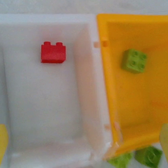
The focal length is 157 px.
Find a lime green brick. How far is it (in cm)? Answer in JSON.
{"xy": [134, 60], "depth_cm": 24.2}
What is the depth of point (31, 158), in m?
0.185
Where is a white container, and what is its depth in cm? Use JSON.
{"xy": [33, 97], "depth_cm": 21.8}
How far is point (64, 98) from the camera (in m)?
0.231
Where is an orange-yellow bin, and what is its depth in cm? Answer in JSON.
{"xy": [155, 101], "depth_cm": 25.1}
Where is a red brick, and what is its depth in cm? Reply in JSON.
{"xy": [53, 52], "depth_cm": 20.0}
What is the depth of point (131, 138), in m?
0.210
